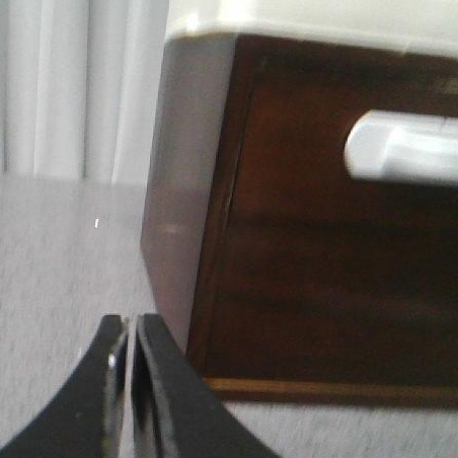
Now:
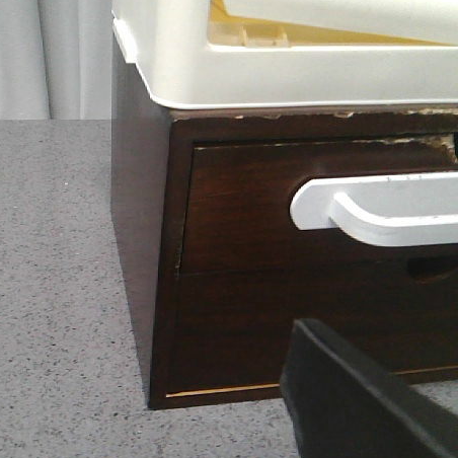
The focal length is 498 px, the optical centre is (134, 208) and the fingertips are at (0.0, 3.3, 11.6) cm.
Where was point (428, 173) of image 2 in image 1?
out of view
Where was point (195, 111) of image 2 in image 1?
[258, 29]
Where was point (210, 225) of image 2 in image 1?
[264, 160]
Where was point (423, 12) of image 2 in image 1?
out of view
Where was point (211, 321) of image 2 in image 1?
[257, 284]
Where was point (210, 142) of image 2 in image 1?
[271, 61]
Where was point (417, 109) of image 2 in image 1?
out of view
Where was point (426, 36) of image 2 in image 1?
out of view
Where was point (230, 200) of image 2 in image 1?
[286, 132]
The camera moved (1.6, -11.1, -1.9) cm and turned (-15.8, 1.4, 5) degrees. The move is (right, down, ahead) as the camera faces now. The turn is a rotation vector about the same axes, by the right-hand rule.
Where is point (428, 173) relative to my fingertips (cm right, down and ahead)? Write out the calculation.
Match in image 1: out of view, so can't triangulate
Estimated depth ~ 26.4 cm
Right of the camera ~ 15.4 cm
Down from the camera ~ -1.8 cm
Offset = (right, down, depth) - fingertips = (15.4, -1.8, 26.4) - (0.0, 3.3, 11.6) = (15.4, -5.1, 14.8) cm
Would the fingertips close on that exact spot? no
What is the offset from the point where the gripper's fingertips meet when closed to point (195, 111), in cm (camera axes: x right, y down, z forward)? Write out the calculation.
Match in image 1: (258, 29)
Lens distortion: small
With the camera's turn undone = (258, 29) rotated by (15.8, -1.4, -5) degrees = (239, -158)
Parallax in y = -158 - 111 = -269 px
Pixels from centre = -158 - 208 = -366 px
Depth = (focal length * move down - pixels from centre * move ahead) / parallax = (498 * (-11.1) - (-366) * (-1.9)) / (-269) = (-5527.8 - 695.4) / (-269) = -6223.2 / (-269) = 23.1 cm
Right of the camera = (x - centre x) * depth / focal length = (195 - 134) * 23.1 / 498 = 2.8 cm
Down from the camera = (y - centre y) * depth / focal length = (111 - 208) * 23.1 / 498 = -4.5 cm
Offset = (right, down, depth) - fingertips = (2.8, -4.5, 23.1) - (0.0, 3.3, 11.6) = (2.8, -7.8, 11.5) cm
Would the fingertips close on that exact spot? no
